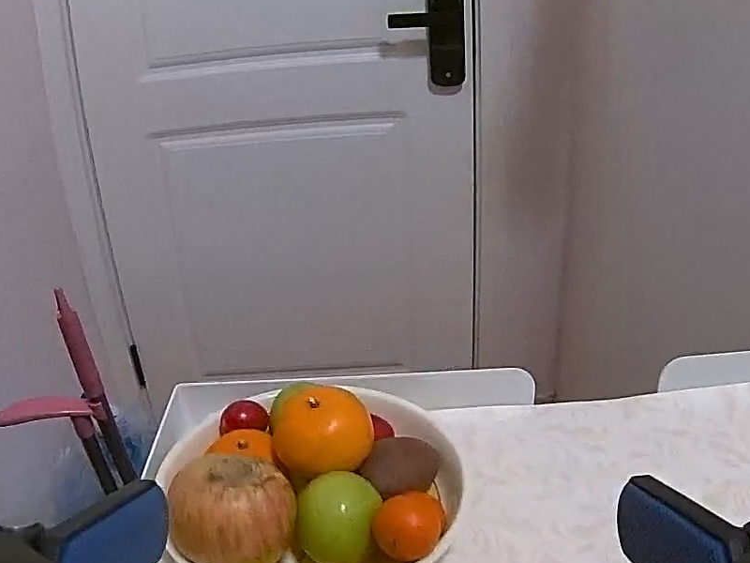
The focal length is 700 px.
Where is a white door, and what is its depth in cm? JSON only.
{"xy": [272, 52], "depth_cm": 119.9}
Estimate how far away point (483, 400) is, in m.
0.527
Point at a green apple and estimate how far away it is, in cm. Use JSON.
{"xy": [339, 518], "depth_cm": 37.3}
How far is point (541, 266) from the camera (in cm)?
144.4
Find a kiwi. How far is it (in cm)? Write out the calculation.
Position in the image: (400, 462)
Edges: (374, 448), (430, 486)
Apparent size = sqrt((430 - 374)^2 + (486 - 448)^2) = 68 px
True size: about 4.2 cm
Distance from the camera = focal length * true size / apparent size = 700 * 4.2 / 68 = 43.2 cm
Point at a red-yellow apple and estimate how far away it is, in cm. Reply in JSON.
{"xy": [232, 516], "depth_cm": 34.3}
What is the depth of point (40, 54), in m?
1.140
